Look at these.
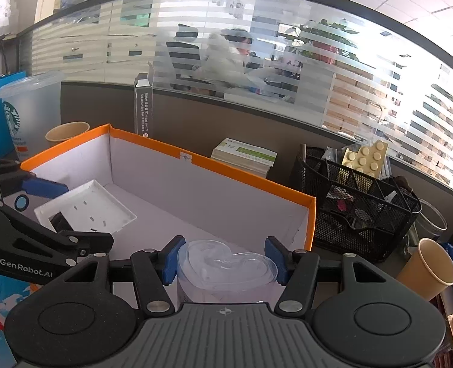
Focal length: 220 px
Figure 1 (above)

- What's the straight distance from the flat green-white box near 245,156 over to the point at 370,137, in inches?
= 8.2
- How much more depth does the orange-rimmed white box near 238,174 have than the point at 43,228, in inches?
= 4.5
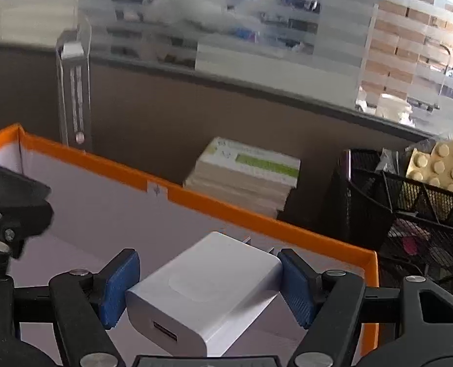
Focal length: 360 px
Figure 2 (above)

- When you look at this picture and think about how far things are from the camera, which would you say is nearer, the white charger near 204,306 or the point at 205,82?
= white charger near 204,306
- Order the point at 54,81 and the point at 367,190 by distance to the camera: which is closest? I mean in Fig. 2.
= point at 367,190
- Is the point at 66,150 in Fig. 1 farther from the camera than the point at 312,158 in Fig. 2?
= No.
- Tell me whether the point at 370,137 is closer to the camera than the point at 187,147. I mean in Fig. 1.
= Yes.
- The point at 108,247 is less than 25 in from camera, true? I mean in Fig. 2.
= Yes.
